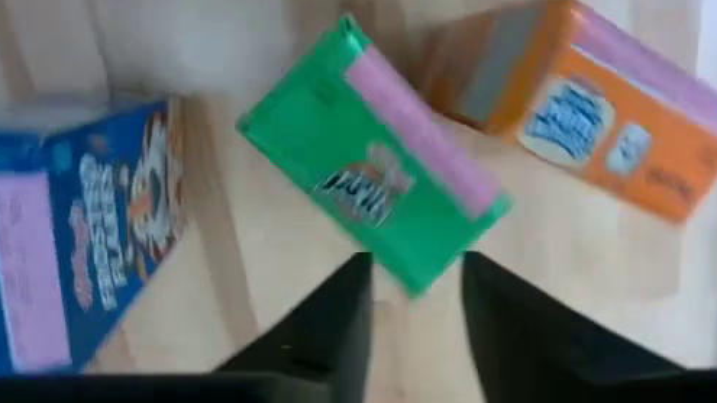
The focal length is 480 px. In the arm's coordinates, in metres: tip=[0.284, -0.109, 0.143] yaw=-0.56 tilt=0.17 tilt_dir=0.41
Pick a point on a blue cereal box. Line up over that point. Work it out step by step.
Blue cereal box: at (52, 202)
Spot straight below the gripper: (409, 241)
Gap right in the picture ≈ -0.094 m
Gap up in the picture ≈ 0.014 m
Picture right, in the arm's axes = (cos(yaw), sin(yaw)) = (cos(-0.56), sin(-0.56)) = (0.847, -0.531)
Picture up, in the arm's axes = (-sin(yaw), cos(yaw)) = (0.531, 0.847)
Move = gap right * picture right + gap up * picture up = -0.094 * (0.847, -0.531) + 0.014 * (0.531, 0.847) = (-0.072, 0.062) m
Goal = tip + move = (0.284, -0.109) + (-0.072, 0.062) = (0.212, -0.047) m
Distance to move = sqrt((-0.072)^2 + 0.062^2) = 0.095 m
Already lined up (within 0.02 m)? 0.095 >= 0.02, so no
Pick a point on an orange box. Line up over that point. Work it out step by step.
Orange box: at (538, 74)
Spot straight below the gripper: (409, 241)
Gap right in the picture ≈ 0.035 m
Gap up in the picture ≈ 0.046 m
Picture right, in the arm's axes = (cos(yaw), sin(yaw)) = (cos(-0.56), sin(-0.56)) = (0.847, -0.531)
Picture up, in the arm's axes = (-sin(yaw), cos(yaw)) = (0.531, 0.847)
Move = gap right * picture right + gap up * picture up = 0.035 * (0.847, -0.531) + 0.046 * (0.531, 0.847) = (0.054, 0.020) m
Goal = tip + move = (0.284, -0.109) + (0.054, 0.020) = (0.338, -0.089) m
Distance to move = sqrt(0.054^2 + 0.020^2) = 0.058 m
Already lined up (within 0.02 m)? 0.058 >= 0.02, so no
